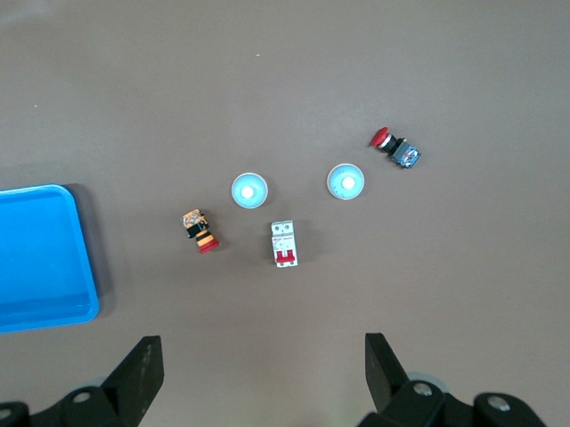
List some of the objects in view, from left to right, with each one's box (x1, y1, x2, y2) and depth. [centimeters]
- blue plastic tray: [0, 184, 99, 333], 65.9 cm
- orange black toy figure: [182, 209, 219, 254], 60.8 cm
- light blue round cup: [232, 173, 268, 209], 58.6 cm
- light blue round cup: [327, 164, 364, 200], 58.0 cm

